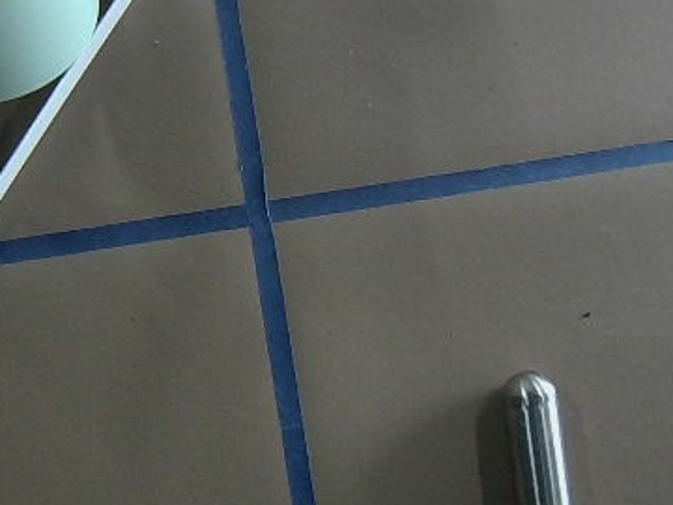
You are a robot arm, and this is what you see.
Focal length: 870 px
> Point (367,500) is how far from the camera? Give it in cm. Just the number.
37.9
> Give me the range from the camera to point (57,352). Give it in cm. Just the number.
37.4
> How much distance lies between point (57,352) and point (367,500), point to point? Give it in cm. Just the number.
14.4
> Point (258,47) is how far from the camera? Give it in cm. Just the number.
37.2
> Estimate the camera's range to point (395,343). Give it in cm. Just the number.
37.7
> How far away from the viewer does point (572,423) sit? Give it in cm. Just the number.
38.0
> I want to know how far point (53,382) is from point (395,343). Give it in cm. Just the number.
14.3
